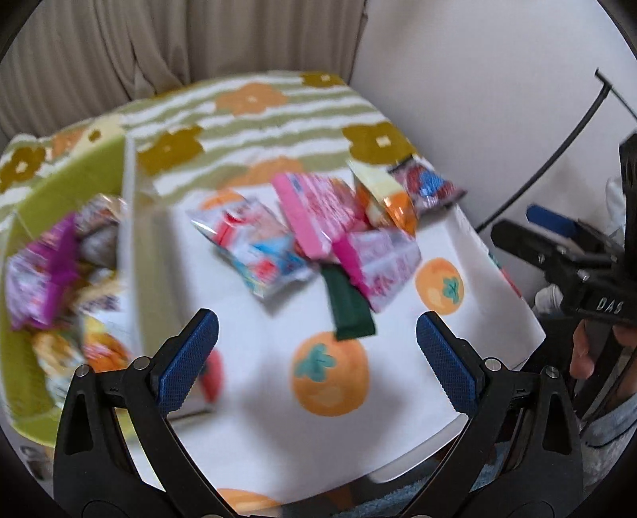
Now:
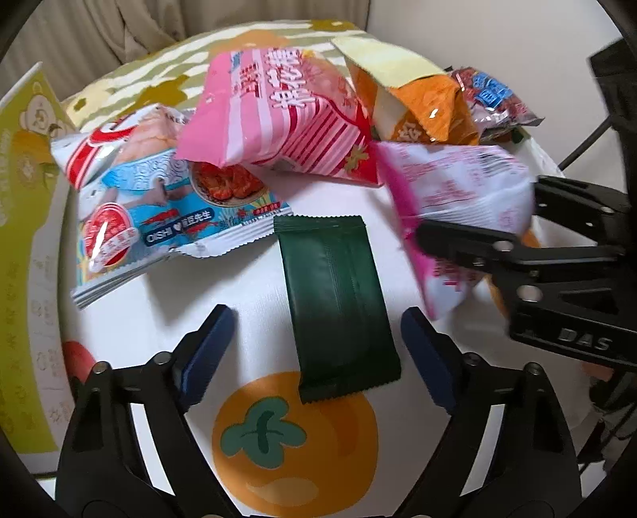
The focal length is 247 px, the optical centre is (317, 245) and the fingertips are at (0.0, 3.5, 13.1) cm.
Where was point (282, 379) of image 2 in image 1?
[324, 334]
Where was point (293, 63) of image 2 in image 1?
[330, 190]
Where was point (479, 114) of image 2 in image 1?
[419, 203]
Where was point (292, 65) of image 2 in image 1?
[331, 191]
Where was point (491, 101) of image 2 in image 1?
[427, 192]
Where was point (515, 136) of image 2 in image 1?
[448, 205]
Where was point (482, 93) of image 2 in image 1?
[422, 187]
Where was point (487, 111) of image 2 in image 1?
[424, 200]
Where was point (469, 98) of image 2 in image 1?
[415, 191]
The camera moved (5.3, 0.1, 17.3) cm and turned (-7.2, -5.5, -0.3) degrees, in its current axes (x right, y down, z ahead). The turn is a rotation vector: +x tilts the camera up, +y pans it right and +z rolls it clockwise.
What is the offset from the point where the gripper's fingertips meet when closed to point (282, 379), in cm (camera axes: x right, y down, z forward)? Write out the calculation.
Same point in image 1: (324, 334)
Lens distortion: too large to triangulate
Estimated depth: about 11.2 cm
Right of the camera: about -1.8 cm
Down from the camera: about 6.8 cm
From the fingertips = (right, down, depth) - fingertips = (-1.8, 6.8, 11.2) - (0.0, 3.5, 13.1) = (-1.8, 3.3, -1.9) cm
Between the fingers? no
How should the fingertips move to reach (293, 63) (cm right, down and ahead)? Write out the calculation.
Same point in image 1: (330, 190)
Lens distortion: too large to triangulate
Estimated depth: about 11.8 cm
Right of the camera: about -1.5 cm
Down from the camera: about -10.9 cm
From the fingertips = (right, down, depth) - fingertips = (-1.5, -10.9, 11.8) - (0.0, 3.5, 13.1) = (-1.5, -14.4, -1.3) cm
Between the fingers? no
